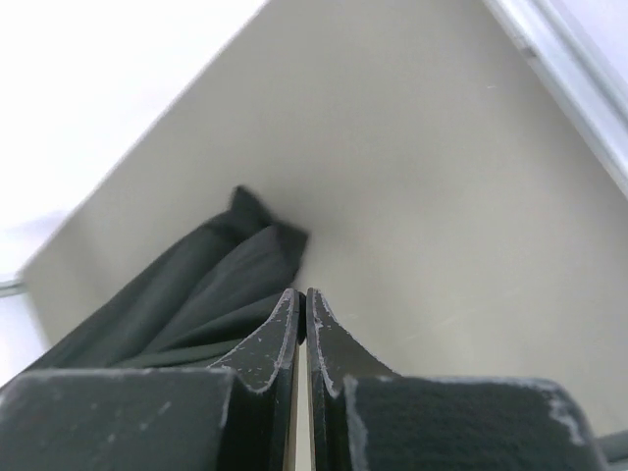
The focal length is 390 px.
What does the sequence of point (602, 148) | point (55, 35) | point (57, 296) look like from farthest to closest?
point (57, 296)
point (55, 35)
point (602, 148)

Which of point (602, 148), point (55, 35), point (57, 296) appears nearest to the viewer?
point (602, 148)

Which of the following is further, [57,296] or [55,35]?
[57,296]

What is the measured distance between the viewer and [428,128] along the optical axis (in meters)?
0.479

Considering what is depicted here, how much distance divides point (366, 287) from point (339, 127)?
0.226 metres

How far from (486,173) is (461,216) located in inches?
2.28

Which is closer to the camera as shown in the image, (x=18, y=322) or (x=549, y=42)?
(x=549, y=42)

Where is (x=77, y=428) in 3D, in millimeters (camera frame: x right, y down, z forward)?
(-19, 15, 30)

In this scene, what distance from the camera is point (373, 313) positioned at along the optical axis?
53.2 cm

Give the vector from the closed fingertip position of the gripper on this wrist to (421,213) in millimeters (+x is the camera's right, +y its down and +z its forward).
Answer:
(141, -53, 343)

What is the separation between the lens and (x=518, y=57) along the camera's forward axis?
0.429 m

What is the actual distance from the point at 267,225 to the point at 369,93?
24.2 cm

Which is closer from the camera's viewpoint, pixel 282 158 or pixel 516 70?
pixel 516 70

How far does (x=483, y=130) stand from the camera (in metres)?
0.451

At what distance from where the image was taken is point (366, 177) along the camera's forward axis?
1.706ft

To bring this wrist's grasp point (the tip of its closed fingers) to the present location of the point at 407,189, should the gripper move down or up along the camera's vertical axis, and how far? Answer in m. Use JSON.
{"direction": "up", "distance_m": 0.083}

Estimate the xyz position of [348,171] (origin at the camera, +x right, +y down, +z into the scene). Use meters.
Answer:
(0.048, -0.093, 0.531)

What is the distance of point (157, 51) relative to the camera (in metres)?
0.557

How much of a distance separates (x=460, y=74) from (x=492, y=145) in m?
0.095

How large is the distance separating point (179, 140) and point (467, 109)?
1.534 feet

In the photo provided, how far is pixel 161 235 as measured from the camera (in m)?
0.706

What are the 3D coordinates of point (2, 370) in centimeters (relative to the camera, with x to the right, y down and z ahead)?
(-71.6, 30.2, 87.3)

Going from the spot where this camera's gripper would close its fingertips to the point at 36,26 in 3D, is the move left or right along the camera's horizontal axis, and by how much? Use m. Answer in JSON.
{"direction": "left", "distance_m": 0.316}

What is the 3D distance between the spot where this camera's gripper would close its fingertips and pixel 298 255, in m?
0.427

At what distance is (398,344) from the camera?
1.702 feet

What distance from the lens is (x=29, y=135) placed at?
57.6 centimetres

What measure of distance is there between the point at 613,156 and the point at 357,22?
345 mm
